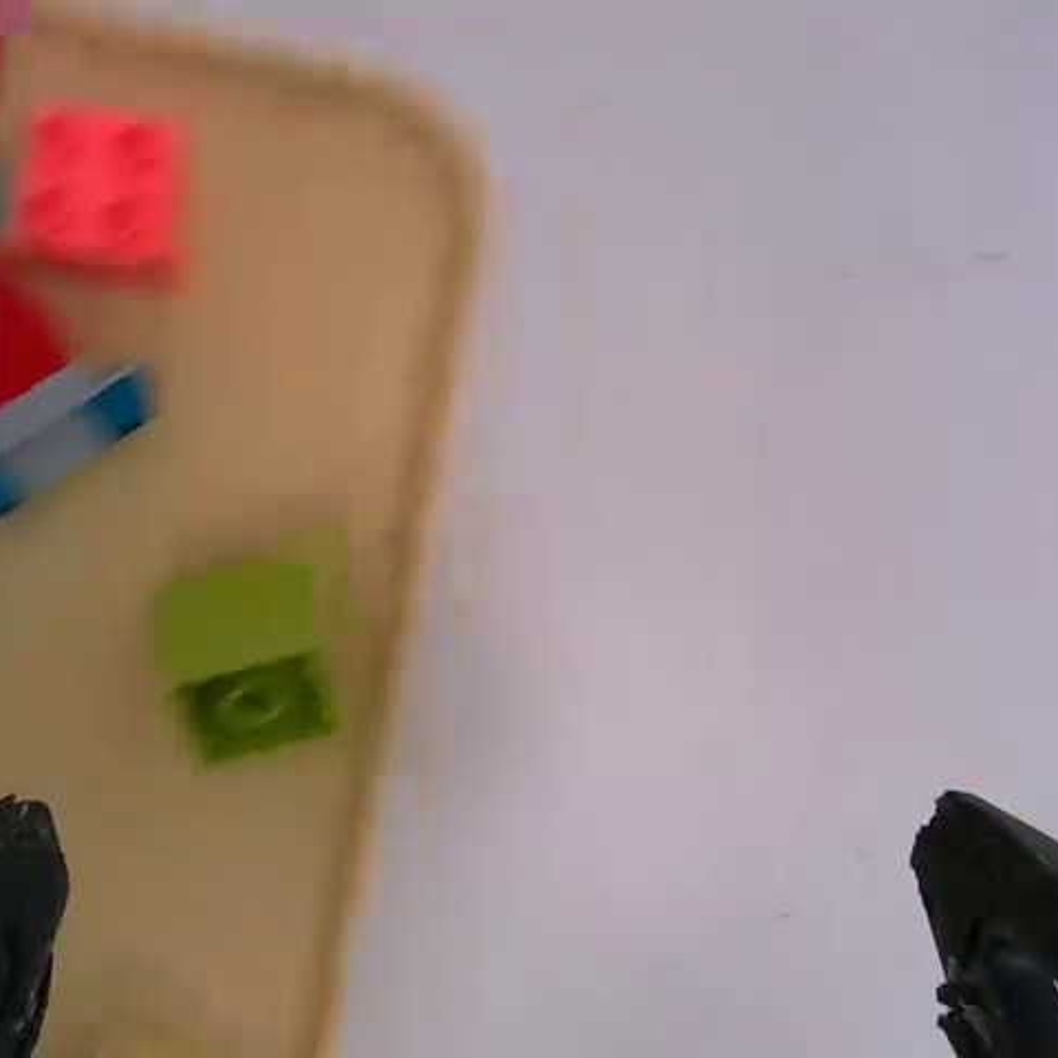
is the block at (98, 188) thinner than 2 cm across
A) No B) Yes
A) No
